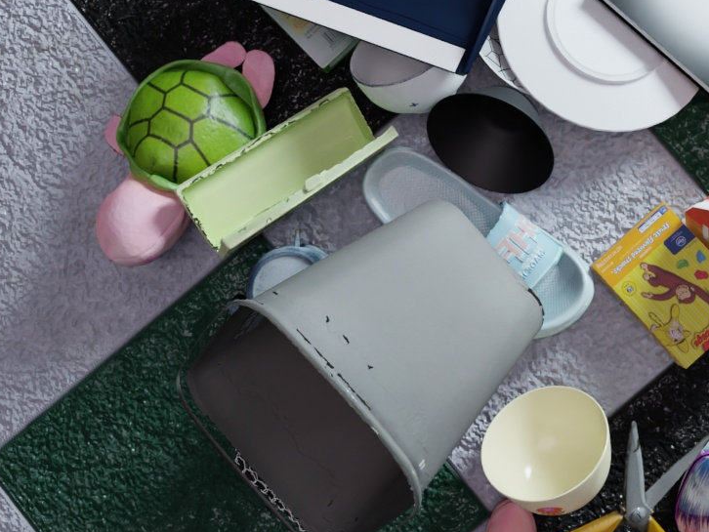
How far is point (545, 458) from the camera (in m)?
0.77
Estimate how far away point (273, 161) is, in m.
0.77
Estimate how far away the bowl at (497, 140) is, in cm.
83.1
